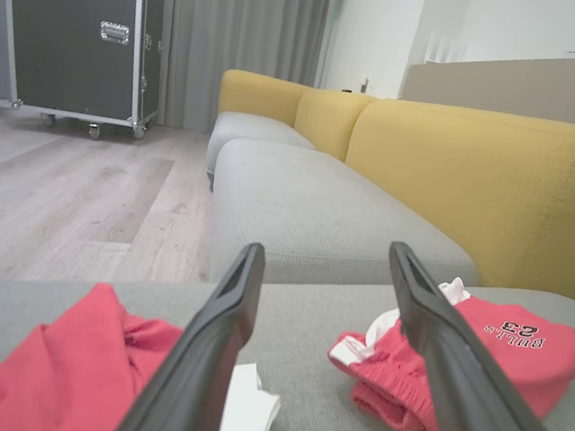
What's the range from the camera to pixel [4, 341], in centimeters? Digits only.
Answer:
25.3
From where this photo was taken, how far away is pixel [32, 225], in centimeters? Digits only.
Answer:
112.4
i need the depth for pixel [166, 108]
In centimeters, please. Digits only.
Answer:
326.5
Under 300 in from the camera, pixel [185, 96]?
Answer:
yes
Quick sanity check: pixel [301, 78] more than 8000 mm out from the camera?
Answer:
no
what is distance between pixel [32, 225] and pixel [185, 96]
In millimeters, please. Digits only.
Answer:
2443
